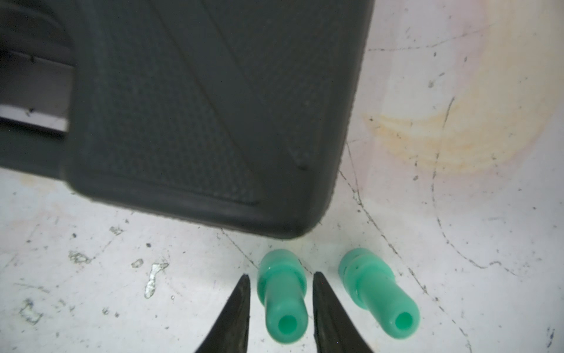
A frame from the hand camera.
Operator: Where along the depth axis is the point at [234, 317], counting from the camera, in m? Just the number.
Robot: 0.068
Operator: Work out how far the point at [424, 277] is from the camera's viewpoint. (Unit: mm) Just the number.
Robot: 124
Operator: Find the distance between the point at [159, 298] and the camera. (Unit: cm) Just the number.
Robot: 11.2
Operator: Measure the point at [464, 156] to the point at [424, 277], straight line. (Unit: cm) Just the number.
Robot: 7.5
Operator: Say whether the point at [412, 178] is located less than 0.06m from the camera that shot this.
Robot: no
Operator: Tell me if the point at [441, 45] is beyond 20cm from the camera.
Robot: no
